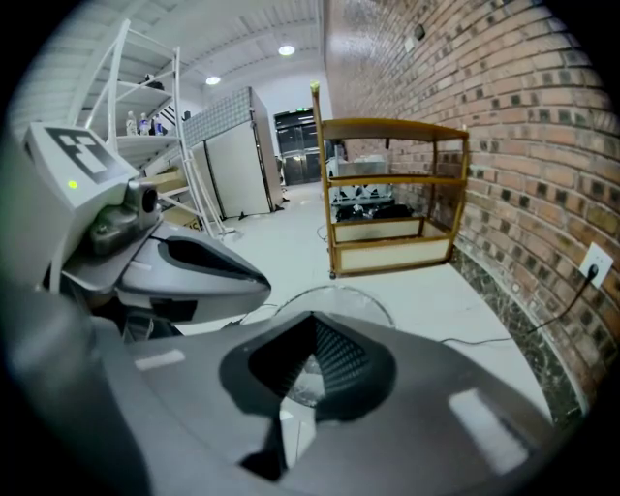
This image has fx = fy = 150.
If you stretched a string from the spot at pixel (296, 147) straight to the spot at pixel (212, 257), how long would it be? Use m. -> Roughly 5.657 metres in a straight line.
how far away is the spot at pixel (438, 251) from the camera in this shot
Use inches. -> It's 23.8 inches away.
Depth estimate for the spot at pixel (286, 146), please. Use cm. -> 463.4 centimetres.
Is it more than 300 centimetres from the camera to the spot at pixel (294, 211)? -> nope
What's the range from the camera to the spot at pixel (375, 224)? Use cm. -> I'd say 85.4 centimetres.
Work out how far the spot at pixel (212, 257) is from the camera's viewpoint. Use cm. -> Approximately 10.5 centimetres.
